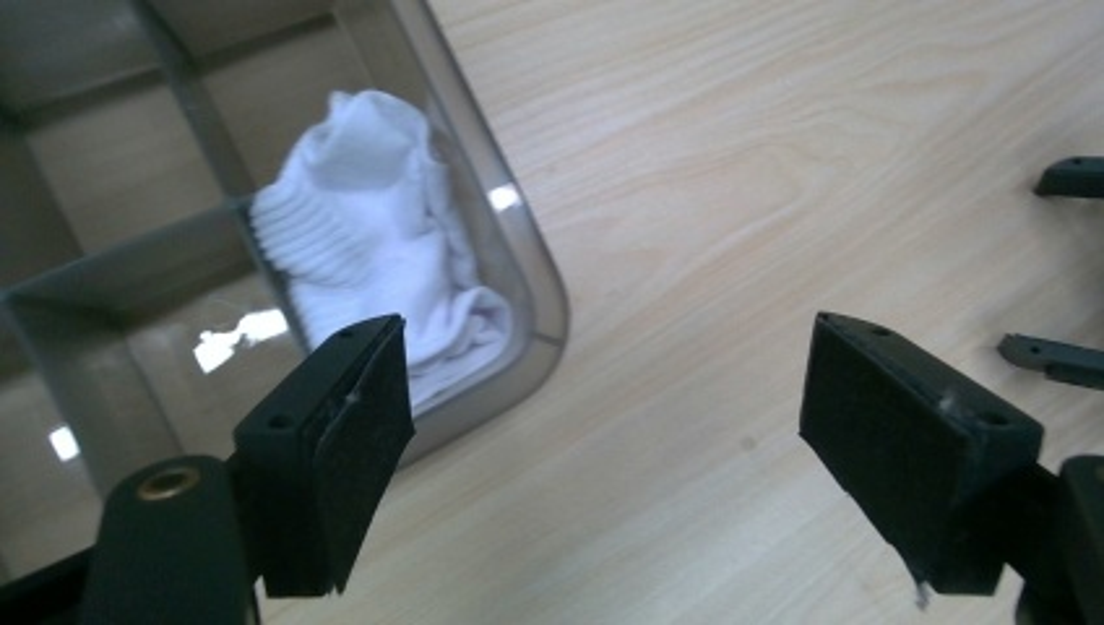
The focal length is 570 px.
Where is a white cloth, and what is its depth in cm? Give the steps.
Position in the image: (358, 227)
Edge pixels: (289, 292), (454, 210)
Size in the image = √((454 - 289)² + (292 - 210)²) = 184 px
True size ≈ 5.4 cm
Distance from the camera = focal length · true size / size in the image = 570 · 5.4 / 184 = 16.7 cm
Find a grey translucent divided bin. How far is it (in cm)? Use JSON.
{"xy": [209, 69], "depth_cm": 20.3}
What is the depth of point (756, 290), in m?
0.242
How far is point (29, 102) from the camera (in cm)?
18.8
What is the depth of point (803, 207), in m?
0.250
